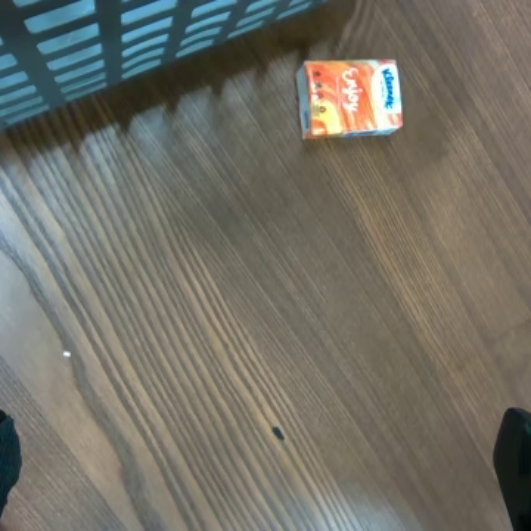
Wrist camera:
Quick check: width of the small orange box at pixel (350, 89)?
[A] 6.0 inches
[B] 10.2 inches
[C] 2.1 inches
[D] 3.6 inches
[C] 2.1 inches

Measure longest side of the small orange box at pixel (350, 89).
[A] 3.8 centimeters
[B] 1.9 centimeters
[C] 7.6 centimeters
[C] 7.6 centimeters

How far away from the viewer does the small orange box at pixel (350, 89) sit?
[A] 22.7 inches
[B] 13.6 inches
[B] 13.6 inches

